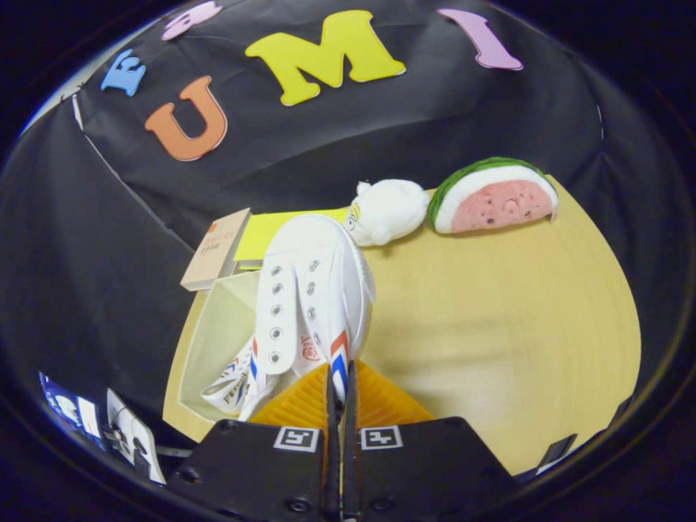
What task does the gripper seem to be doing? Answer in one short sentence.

It seems to be handling a white shoe at an open box on a table.

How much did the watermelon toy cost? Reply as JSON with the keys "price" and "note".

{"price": null, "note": "The photo doesn't show what it cost, so I can't tell."}

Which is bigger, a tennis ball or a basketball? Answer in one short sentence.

A basketball is bigger than a tennis ball.

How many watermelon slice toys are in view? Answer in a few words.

Just one.

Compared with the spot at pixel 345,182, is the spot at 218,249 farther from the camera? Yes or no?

no

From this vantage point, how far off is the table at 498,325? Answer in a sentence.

The table at 498,325 sits about 12.6 inches away.

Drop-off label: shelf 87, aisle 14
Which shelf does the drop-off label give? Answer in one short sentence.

The label gives shelf 87.

